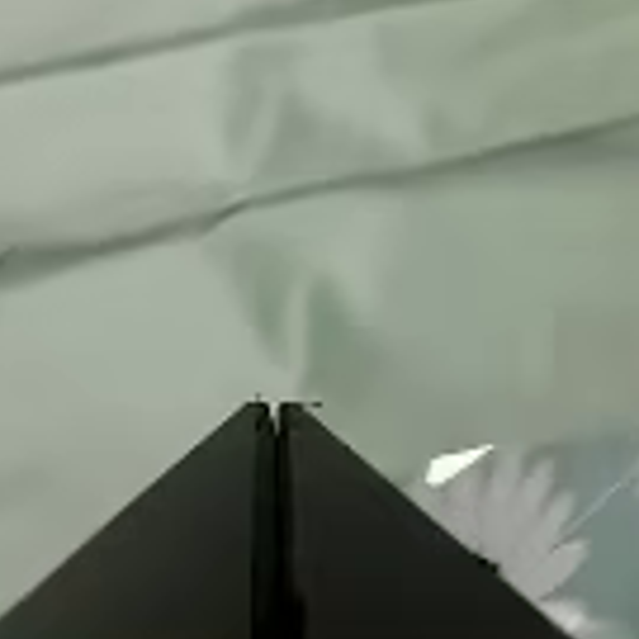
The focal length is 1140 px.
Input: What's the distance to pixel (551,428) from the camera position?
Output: Maybe 0.408 metres.
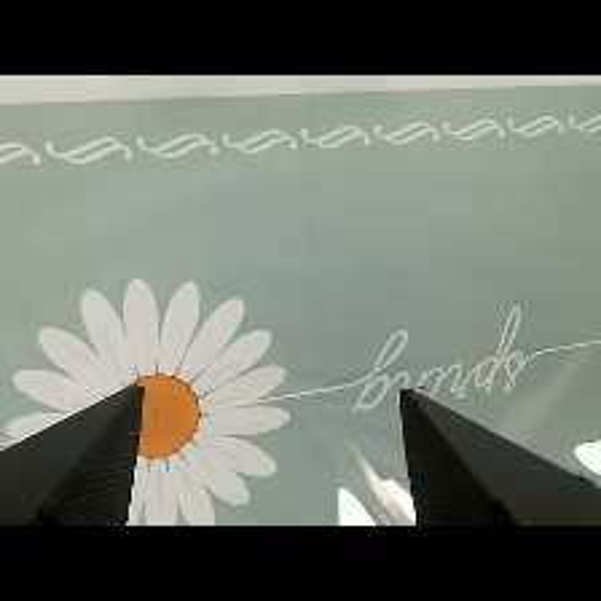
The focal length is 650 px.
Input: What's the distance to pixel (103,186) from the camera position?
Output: Maybe 0.256 metres.
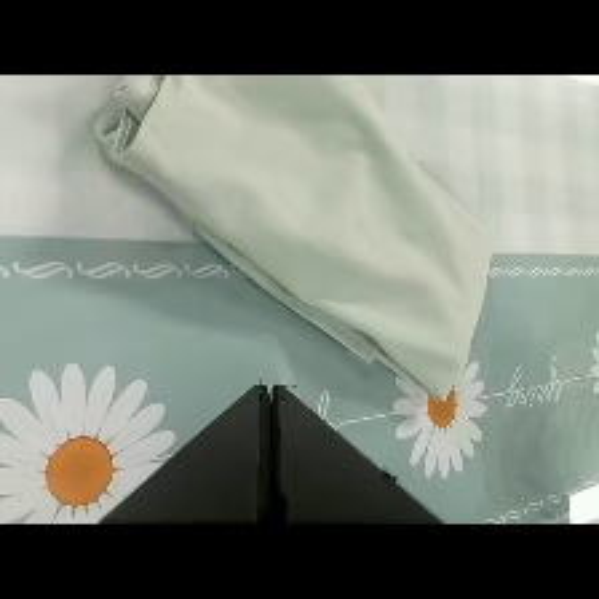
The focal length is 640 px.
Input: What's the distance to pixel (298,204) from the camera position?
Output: Maybe 0.466 metres.
